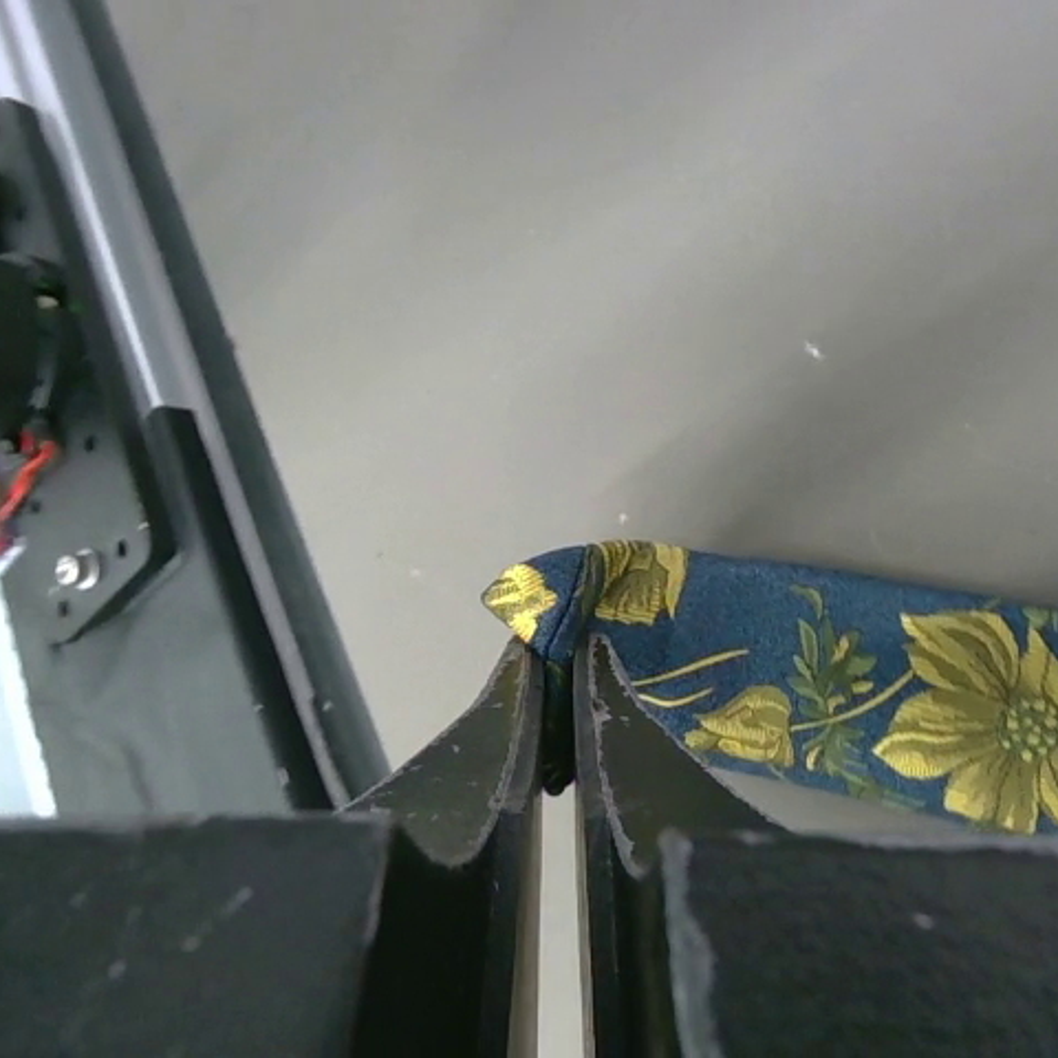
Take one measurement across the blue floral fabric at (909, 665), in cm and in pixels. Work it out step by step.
Physical span ≈ 3.7 cm
Edge pixels: (875, 801), (929, 589)
Apparent span = √((929 − 875)² + (801 − 589)²) = 219 px
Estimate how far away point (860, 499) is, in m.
0.157
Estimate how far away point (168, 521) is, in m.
0.273
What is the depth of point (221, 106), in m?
0.267
